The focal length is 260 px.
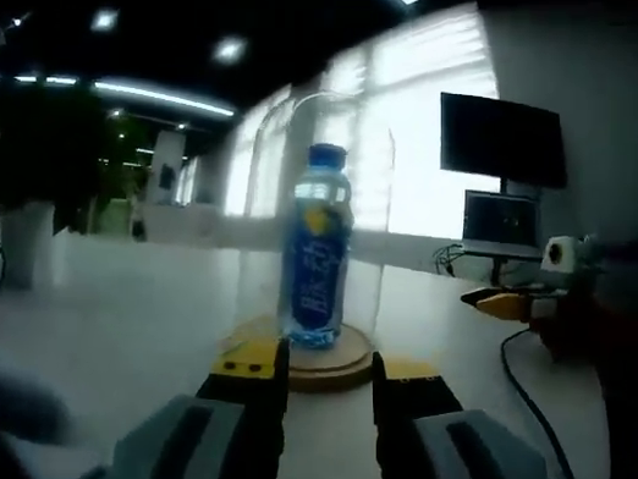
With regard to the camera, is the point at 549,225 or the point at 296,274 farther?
the point at 549,225

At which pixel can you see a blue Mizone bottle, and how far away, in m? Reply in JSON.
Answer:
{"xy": [320, 247], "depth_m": 0.242}

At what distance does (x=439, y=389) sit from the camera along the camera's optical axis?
0.239 feet

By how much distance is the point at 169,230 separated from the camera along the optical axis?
4.162ft

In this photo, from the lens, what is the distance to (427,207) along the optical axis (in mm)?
1525

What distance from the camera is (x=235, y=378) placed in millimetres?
78

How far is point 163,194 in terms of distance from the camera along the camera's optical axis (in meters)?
3.42

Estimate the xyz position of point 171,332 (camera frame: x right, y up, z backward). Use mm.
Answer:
(-177, -111, -258)

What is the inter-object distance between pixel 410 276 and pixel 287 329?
73.0 cm

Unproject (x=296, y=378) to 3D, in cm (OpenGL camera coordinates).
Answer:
(-2.1, -11.7, -19.6)

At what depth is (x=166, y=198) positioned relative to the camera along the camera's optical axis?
3474 millimetres

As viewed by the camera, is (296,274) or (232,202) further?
(232,202)

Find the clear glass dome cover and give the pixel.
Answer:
[315, 213]

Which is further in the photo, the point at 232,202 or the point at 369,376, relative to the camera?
the point at 232,202

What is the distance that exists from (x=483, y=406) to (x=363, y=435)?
0.11 meters

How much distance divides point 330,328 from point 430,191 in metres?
1.49

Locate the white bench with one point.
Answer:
[114, 317]

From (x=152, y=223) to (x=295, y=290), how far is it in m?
1.22

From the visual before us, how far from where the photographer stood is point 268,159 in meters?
0.25

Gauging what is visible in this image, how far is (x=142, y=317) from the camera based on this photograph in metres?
0.27

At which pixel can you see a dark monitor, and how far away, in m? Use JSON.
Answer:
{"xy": [502, 142], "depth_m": 0.858}
